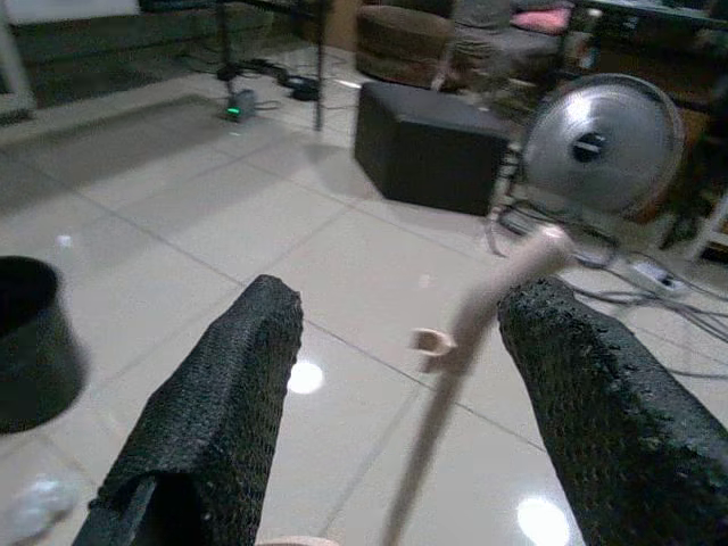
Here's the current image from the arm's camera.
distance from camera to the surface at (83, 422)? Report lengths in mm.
879 mm.
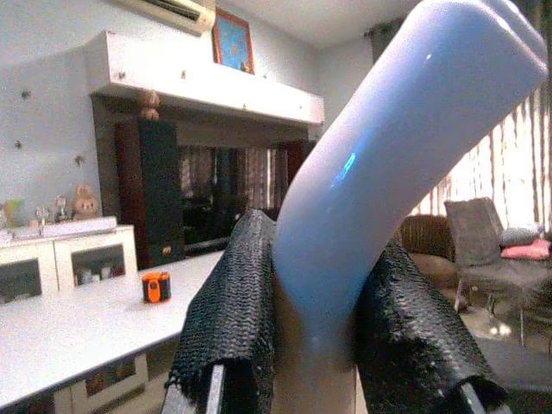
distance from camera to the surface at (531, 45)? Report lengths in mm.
62 mm.
